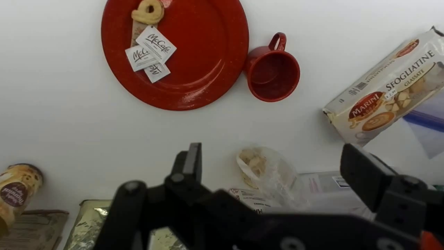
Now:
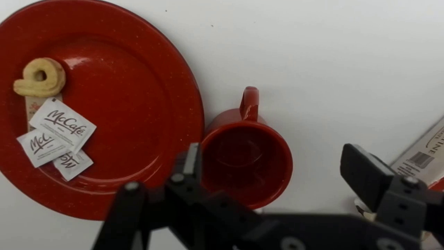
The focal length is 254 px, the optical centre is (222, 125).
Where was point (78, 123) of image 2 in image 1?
[166, 45]
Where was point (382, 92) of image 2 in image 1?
[349, 46]
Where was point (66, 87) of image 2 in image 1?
[162, 19]
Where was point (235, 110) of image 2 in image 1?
[265, 47]
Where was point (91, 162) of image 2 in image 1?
[169, 72]
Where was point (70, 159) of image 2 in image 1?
[156, 68]
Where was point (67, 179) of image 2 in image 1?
[152, 81]
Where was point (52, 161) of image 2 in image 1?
[144, 69]
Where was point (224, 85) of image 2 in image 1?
[261, 30]
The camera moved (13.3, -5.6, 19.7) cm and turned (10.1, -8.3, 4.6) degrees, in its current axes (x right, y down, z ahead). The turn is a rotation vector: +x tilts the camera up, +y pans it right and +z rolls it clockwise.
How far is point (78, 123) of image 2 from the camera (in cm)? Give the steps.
Match in image 1: (166, 45)
Lens distortion: small
Without the rotation = (166, 45) rotated by (-10.1, 8.3, -4.6) degrees = (201, 96)
Parallax in x = 201 - 78 = 123 px
Pixels from centre = 201 - 222 = -21 px
Depth = (focal length * move right - pixels from centre * move ahead) / parallax = (254 * 13.3 - (-21) * 19.7) / 123 = (3378.2 - (-413.7)) / 123 = 3791.9 / 123 = 30.8 cm
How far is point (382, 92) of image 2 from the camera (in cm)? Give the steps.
Match in image 1: (349, 46)
Lens distortion: small
Without the rotation = (349, 46) rotated by (-10.1, 8.3, -4.6) degrees = (386, 77)
Parallax in y = 77 - 92 = -15 px
Pixels from centre = 77 - 125 = -48 px
Depth = (focal length * move down - pixels from centre * move ahead) / parallax = (254 * (-5.6) - (-48) * 19.7) / (-15) = (-1422.4 - (-945.6)) / (-15) = -476.8 / (-15) = 31.8 cm
